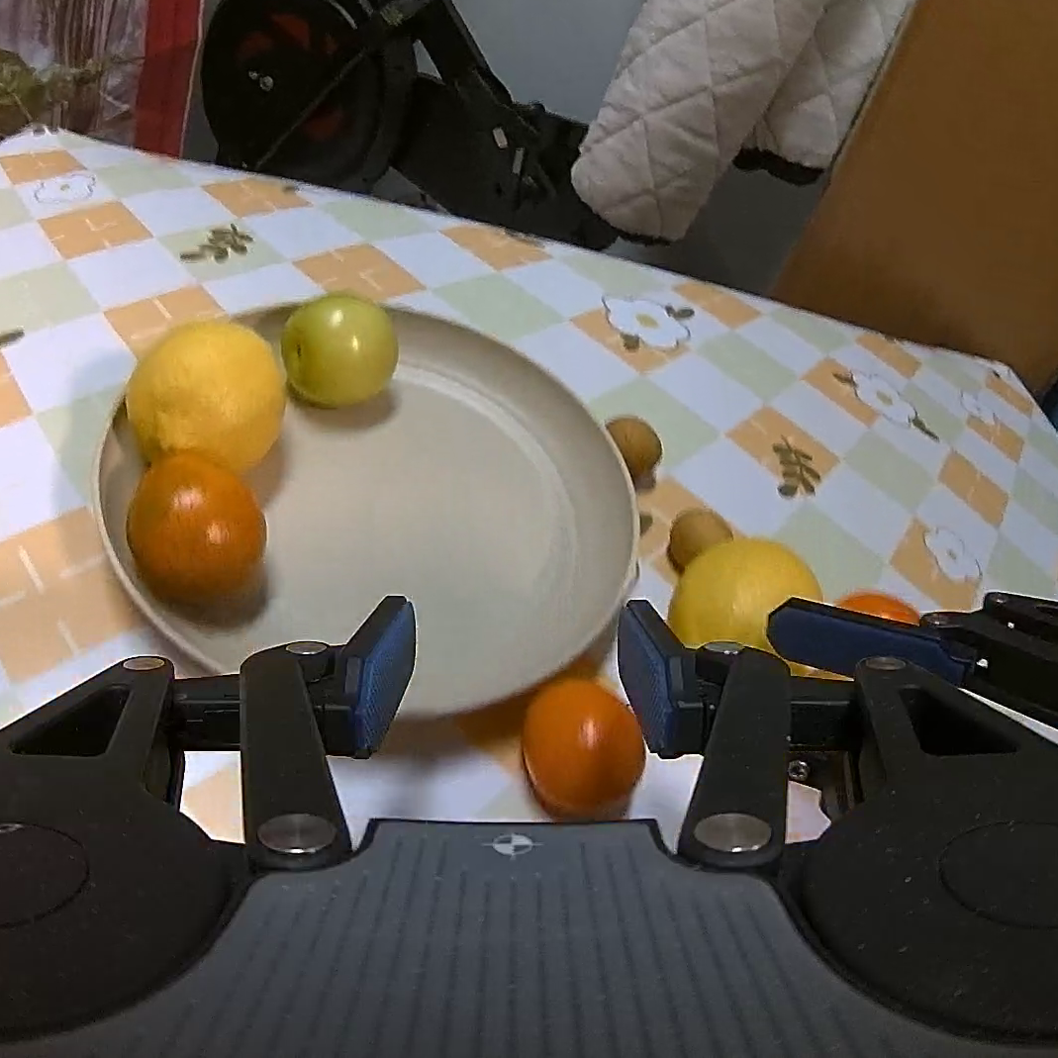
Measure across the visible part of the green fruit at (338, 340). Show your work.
Actual size ≈ 4.6 cm
Edges: (338, 292), (338, 409)
Apparent size = 409 - 292 = 117 px
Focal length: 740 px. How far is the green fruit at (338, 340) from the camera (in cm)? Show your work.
Depth = focal length × actual size / apparent size = 740 × 4.6 / 117 = 29.1 cm
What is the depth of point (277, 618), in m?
0.225
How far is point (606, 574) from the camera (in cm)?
25.4
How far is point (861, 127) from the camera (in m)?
0.591
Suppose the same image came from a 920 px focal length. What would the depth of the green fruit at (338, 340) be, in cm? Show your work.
Depth = focal length × actual size / apparent size = 920 × 4.6 / 117 = 36.2 cm
